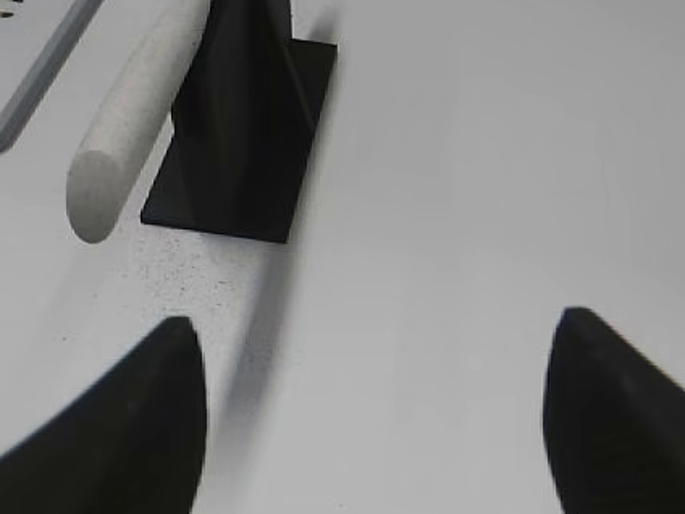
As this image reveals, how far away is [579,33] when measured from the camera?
51.8 centimetres

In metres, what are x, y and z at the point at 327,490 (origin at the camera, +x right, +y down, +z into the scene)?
(-0.006, 0.099, 0.347)

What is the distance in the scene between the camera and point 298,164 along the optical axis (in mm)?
444

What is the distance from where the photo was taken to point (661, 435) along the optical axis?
0.274ft

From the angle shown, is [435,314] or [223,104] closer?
[223,104]

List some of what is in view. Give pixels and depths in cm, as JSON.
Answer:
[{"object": "black stand", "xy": [247, 80], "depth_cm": 39.9}]

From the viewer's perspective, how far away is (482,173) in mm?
448

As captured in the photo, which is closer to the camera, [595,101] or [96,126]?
[96,126]

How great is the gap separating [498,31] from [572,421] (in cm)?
45.2

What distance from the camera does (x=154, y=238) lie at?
0.420m

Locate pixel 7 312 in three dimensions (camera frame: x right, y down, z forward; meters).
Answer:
(-0.160, 0.026, 0.395)

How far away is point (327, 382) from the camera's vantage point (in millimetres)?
375

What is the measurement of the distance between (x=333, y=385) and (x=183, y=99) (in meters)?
0.146

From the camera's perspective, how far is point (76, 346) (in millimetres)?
384

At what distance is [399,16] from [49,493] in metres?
0.488

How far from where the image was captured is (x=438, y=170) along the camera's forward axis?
44.9cm

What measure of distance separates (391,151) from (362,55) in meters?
0.083
